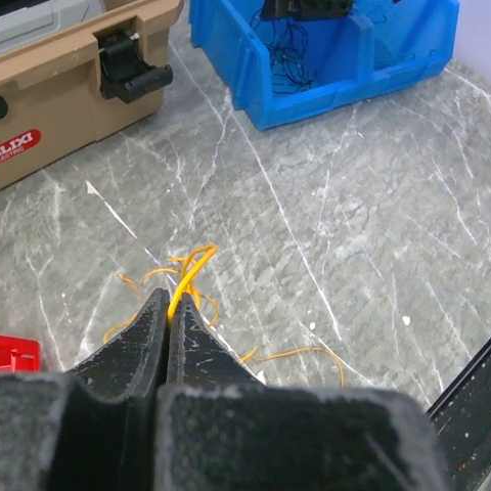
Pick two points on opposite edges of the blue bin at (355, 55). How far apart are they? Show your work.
Physical size ≈ 32.7 cm
Edge pixels: (213, 64), (445, 64)
Apparent size = 445 - 213 = 232 px
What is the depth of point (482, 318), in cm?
48.6
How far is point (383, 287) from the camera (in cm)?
49.5
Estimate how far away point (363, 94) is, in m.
0.597
